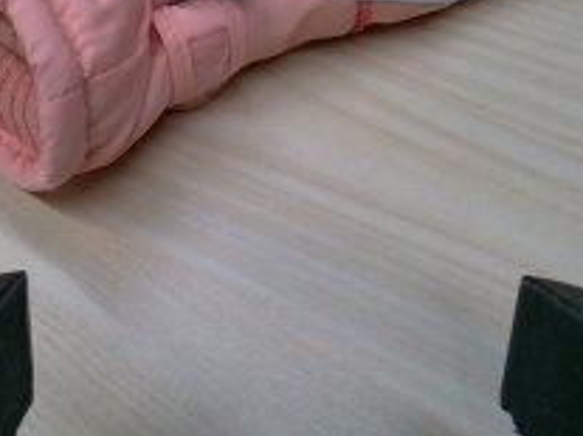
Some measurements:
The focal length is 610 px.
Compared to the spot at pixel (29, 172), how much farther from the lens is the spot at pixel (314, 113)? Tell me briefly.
Estimated 3.5 cm.
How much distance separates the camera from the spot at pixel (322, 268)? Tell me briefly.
Roughly 13.9 cm from the viewpoint.
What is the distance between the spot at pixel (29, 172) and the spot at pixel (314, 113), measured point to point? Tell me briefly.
It's about 7.5 cm.
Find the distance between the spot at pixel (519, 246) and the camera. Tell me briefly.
Approximately 14.5 cm.
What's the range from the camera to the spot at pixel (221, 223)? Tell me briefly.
I'd estimate 14.5 cm.
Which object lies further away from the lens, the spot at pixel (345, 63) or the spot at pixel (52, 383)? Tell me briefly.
It's the spot at pixel (345, 63).
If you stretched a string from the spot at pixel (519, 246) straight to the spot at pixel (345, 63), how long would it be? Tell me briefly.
Just about 7.1 cm.
